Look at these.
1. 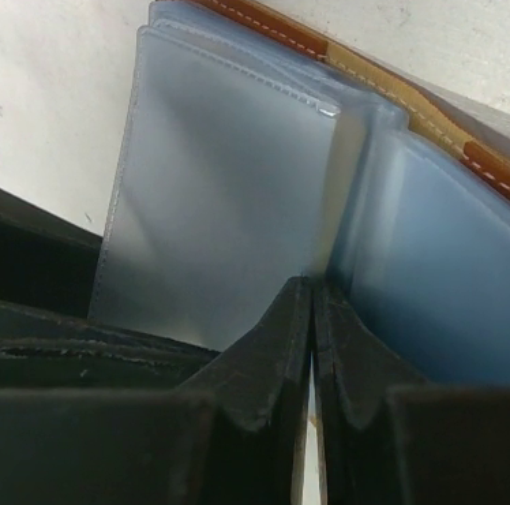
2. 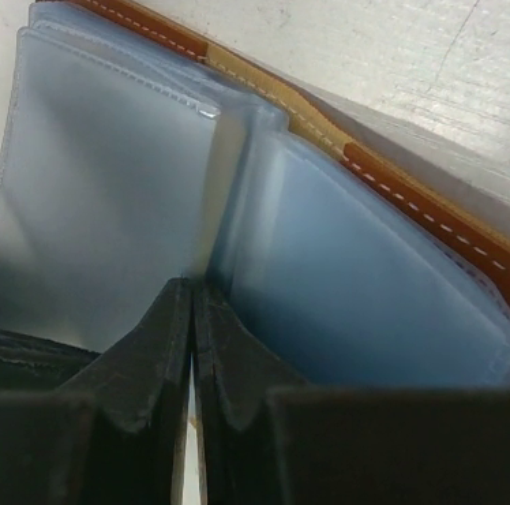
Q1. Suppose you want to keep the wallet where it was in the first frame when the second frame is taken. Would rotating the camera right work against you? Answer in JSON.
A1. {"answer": "yes"}

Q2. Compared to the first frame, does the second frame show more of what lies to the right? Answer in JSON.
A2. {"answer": "yes"}

